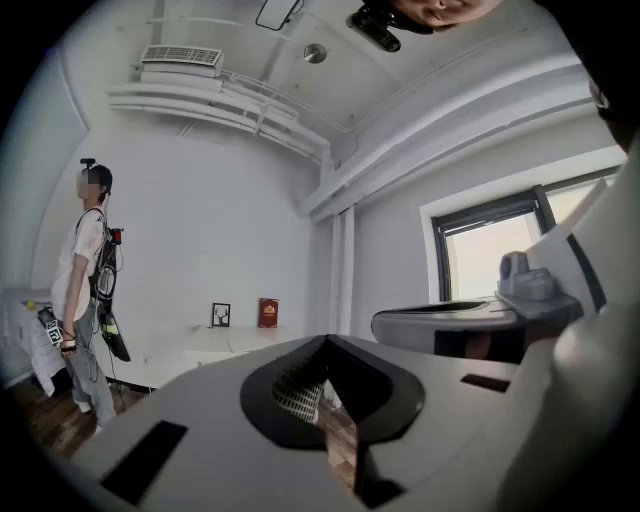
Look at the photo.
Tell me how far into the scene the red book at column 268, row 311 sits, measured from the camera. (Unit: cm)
about 133.9 cm
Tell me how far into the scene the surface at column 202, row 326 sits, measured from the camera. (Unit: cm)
about 99.2 cm
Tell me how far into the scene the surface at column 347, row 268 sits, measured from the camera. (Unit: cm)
about 132.4 cm
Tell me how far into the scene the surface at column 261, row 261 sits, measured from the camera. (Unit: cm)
about 142.3 cm
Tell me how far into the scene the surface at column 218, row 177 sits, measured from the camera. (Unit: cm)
about 128.4 cm
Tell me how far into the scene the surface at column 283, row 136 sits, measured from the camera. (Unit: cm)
about 138.3 cm
